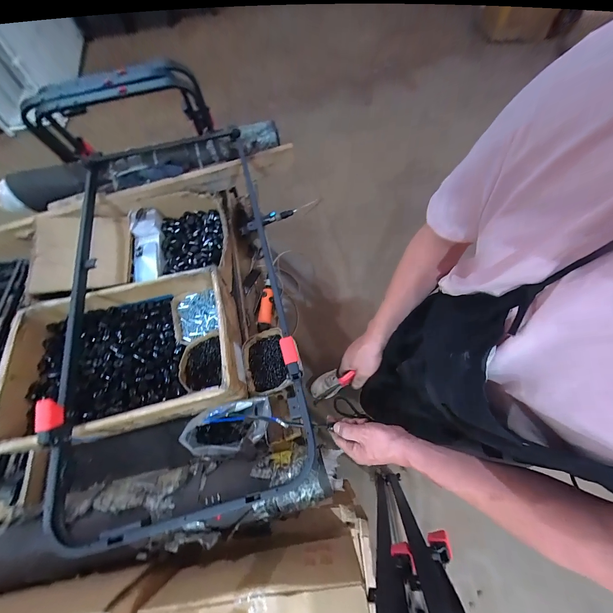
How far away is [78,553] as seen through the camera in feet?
1.50

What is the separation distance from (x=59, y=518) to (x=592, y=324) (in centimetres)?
81.4

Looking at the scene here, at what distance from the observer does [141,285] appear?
740 mm

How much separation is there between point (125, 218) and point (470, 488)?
1167 millimetres

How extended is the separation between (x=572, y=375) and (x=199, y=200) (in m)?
1.05

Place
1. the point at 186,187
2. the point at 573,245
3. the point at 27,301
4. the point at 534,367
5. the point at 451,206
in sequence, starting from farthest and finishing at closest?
the point at 186,187, the point at 27,301, the point at 451,206, the point at 534,367, the point at 573,245

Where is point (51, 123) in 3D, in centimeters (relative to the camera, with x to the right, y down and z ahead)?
(-84.5, -60.5, 90.6)

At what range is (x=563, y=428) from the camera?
0.27 meters

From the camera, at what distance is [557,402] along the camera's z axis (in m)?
0.27

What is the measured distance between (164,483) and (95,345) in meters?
0.45

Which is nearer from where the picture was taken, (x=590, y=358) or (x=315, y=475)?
(x=590, y=358)

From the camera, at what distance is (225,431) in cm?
72.6

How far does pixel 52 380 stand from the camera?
0.72 meters

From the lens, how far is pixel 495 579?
110.7 cm

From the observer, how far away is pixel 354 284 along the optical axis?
1805mm

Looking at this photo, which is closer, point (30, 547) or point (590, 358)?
point (590, 358)

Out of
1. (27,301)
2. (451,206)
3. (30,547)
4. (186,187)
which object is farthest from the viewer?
(186,187)

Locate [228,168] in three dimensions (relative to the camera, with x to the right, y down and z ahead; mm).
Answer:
(-268, -478, 944)

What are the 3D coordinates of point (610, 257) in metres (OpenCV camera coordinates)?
(0.220, -0.036, 0.198)

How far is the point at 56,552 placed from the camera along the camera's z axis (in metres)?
0.46

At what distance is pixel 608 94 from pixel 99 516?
0.87 m

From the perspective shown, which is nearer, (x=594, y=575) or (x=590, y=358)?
(x=590, y=358)

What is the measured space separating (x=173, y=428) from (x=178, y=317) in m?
0.32
